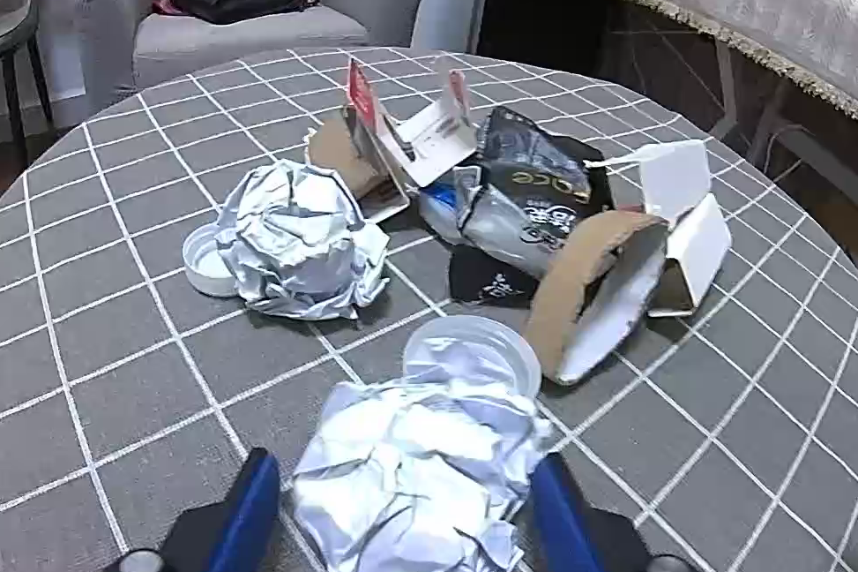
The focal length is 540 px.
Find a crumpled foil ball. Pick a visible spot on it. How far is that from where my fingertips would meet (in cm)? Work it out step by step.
Where the fingertips would meet: at (401, 463), depth ≈ 13.1 cm
Crumpled foil ball: at (421, 496), depth ≈ 10.0 cm
Ahead = object depth − fingertip depth = 10.0 − 13.1 = -3.1 cm
Right of the fingertips ≈ 0.4 cm
Down from the fingertips ≈ -0.2 cm
Total distance = √(ahead² + right² + down²) = √((-3.1)² + 0.4² + (-0.2)²) = 3.1 cm
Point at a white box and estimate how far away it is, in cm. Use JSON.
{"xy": [676, 206], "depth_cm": 18.6}
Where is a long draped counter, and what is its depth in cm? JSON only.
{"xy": [802, 11], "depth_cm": 56.9}
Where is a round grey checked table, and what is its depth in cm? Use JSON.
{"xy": [98, 374], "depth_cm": 15.1}
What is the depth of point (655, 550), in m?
0.128
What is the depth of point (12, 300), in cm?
16.8
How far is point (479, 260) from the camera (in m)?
0.185
